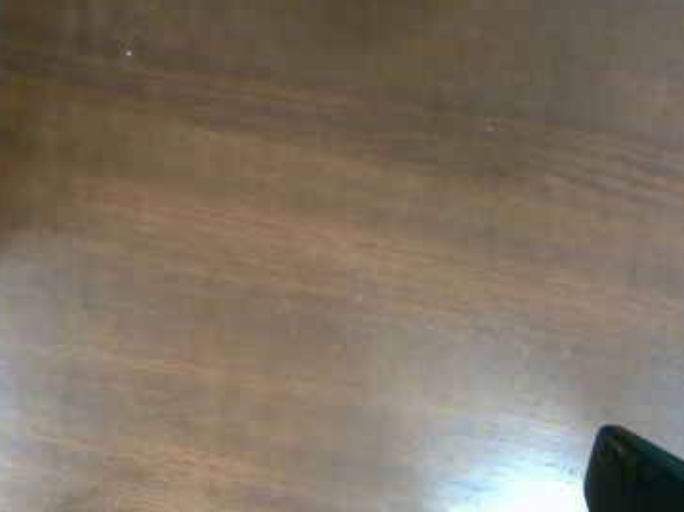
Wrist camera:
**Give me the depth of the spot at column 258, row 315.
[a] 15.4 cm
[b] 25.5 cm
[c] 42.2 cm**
c

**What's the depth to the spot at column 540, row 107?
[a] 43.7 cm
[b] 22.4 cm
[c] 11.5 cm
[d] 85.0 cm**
a

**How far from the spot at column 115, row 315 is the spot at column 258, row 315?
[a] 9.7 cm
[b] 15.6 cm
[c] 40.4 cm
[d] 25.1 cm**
a

